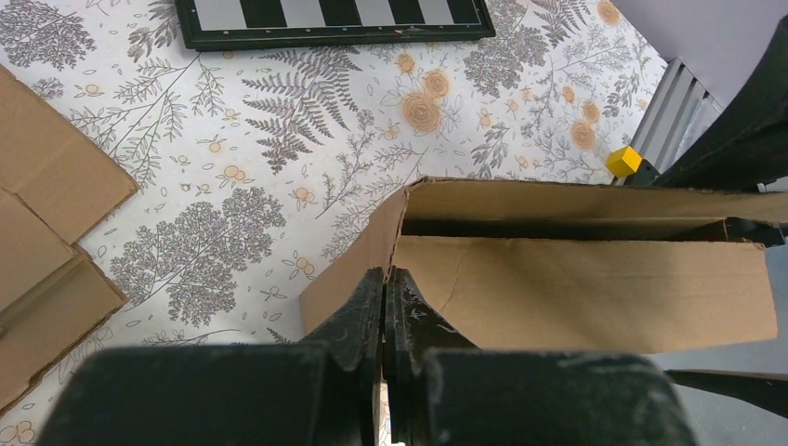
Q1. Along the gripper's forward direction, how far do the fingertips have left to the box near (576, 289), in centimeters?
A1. about 2.1 centimetres

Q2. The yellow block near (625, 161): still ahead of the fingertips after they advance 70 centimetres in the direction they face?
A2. no

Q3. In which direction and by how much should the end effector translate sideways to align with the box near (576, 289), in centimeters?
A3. right by 9.1 centimetres

